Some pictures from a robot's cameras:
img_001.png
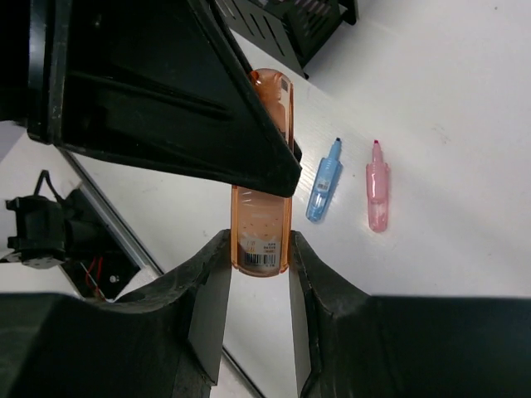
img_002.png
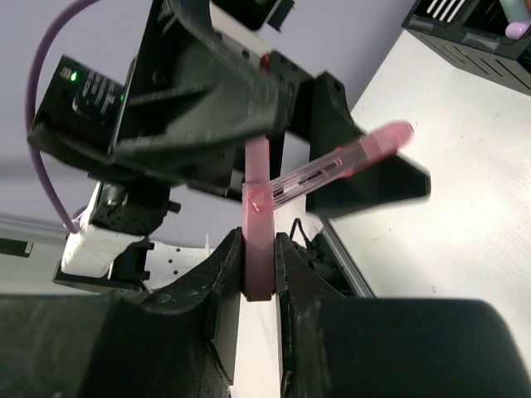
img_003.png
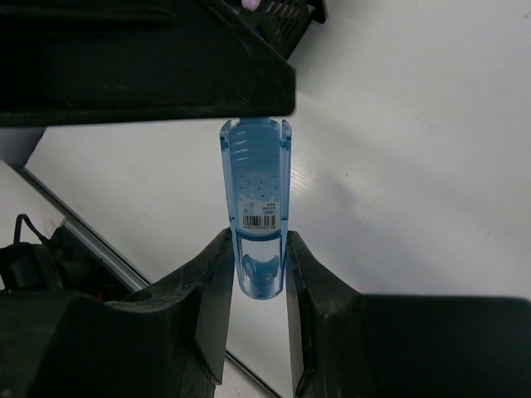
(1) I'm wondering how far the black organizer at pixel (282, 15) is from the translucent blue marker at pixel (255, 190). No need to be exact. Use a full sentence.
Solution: As the crow flies, the translucent blue marker at pixel (255, 190) to the black organizer at pixel (282, 15) is 33 cm.
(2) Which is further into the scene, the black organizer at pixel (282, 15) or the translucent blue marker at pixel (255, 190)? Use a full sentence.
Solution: Of the black organizer at pixel (282, 15) and the translucent blue marker at pixel (255, 190), the camera is farther from the black organizer.
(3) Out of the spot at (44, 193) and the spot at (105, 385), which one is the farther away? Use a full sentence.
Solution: Of the pair the spot at (44, 193) and the spot at (105, 385), the one farther out is the spot at (44, 193).
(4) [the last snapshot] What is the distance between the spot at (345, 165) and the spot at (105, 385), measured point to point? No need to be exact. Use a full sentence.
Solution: The actual distance between the spot at (345, 165) and the spot at (105, 385) is close to 40 cm.
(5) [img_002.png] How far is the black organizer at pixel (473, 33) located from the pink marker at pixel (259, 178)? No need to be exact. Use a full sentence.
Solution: The vector from the black organizer at pixel (473, 33) to the pink marker at pixel (259, 178) has a length of 35 cm.
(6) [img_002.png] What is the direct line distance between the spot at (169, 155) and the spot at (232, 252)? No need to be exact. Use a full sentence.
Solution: The Euclidean distance from the spot at (169, 155) to the spot at (232, 252) measures 4 cm.
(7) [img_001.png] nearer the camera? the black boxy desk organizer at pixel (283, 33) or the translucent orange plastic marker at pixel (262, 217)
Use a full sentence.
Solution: Of the black boxy desk organizer at pixel (283, 33) and the translucent orange plastic marker at pixel (262, 217), the camera is closer to the translucent orange plastic marker.
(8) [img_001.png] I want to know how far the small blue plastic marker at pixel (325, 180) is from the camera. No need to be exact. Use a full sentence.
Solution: The z-distance from the camera to the small blue plastic marker at pixel (325, 180) is 41 cm.
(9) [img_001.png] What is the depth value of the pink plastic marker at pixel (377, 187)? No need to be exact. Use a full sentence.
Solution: The camera is separated from the pink plastic marker at pixel (377, 187) by 39 cm.
